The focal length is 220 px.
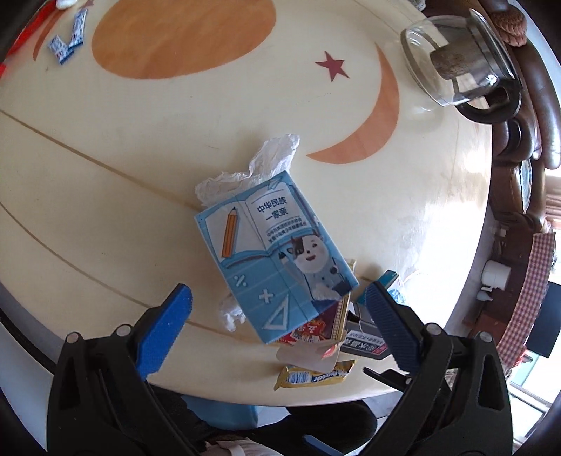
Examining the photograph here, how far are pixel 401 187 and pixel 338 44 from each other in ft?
0.594

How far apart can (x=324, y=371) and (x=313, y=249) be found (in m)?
0.133

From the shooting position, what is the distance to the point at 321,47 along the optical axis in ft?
0.546

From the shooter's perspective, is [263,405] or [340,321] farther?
[263,405]

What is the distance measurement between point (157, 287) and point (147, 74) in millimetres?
187

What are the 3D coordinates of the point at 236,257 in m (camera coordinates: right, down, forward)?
(-0.023, 0.017, 0.111)

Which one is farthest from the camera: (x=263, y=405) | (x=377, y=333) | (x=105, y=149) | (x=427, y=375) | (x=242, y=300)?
(x=263, y=405)

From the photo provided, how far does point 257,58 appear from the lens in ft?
0.498

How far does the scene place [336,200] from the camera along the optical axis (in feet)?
0.639

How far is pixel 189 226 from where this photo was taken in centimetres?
16.0

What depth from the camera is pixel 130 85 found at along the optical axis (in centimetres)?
12.2

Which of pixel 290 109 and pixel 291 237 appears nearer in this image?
pixel 291 237

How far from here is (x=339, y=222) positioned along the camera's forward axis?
0.199m

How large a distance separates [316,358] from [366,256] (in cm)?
11.6

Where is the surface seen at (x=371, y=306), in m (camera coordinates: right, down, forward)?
(0.047, 0.042, 0.100)

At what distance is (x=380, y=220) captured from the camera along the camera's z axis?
8.46 inches

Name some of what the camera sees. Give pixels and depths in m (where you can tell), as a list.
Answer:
- glass teapot [459, 59]
- black box [364, 345]: 0.189 m
- worktop [140, 218]: 0.146 m
- purple-and-gold box [324, 324]: 0.157 m
- gold snack wrapper [313, 375]: 0.194 m
- blue milk carton [271, 254]: 0.112 m

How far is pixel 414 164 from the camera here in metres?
0.222
